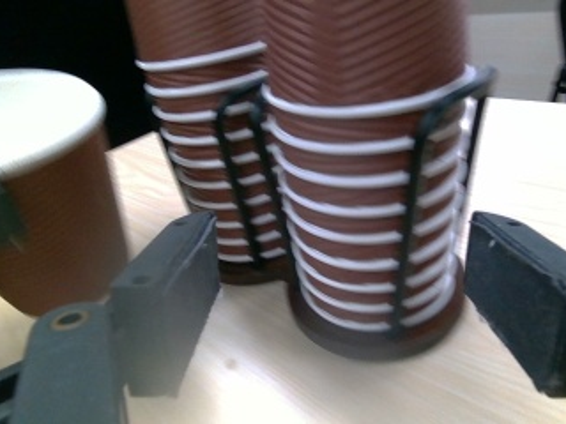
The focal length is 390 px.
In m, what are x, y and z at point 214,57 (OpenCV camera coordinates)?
(-0.033, -0.077, 0.194)

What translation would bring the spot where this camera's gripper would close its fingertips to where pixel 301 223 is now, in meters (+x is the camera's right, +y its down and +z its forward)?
(-0.007, -0.001, 0.069)

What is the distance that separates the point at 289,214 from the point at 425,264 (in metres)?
0.07

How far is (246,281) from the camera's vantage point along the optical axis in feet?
0.86

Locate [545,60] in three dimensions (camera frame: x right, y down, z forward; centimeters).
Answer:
(91.7, -52.9, 127.2)

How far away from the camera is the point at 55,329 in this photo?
0.07 meters

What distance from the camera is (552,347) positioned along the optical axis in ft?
0.22

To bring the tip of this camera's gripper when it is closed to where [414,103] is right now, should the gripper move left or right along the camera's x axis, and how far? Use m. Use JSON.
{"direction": "right", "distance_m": 0.029}

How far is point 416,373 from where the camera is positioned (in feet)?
0.61

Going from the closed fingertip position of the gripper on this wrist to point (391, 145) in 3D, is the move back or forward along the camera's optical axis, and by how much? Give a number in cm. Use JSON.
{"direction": "forward", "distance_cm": 2.6}

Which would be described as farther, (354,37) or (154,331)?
(354,37)

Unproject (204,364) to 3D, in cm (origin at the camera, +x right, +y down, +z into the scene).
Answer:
(-4.3, 8.5, 21.6)

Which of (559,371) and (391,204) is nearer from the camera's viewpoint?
(559,371)

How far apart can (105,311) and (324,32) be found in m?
0.11

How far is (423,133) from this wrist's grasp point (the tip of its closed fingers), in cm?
4.9

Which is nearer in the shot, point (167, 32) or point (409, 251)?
point (409, 251)

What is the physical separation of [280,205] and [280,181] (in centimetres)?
1.7

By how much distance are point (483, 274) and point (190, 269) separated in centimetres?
6.9

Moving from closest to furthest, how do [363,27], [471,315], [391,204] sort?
[363,27]
[391,204]
[471,315]

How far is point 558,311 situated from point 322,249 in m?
0.12

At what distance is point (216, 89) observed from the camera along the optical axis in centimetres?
20.1

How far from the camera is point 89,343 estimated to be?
0.06 meters

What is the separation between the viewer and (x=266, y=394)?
194 mm

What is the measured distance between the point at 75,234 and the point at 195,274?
11.0 cm

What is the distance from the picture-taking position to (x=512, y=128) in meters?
0.39

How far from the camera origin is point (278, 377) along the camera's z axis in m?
0.20

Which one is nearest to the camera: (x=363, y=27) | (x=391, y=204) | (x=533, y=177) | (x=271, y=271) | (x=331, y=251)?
(x=363, y=27)
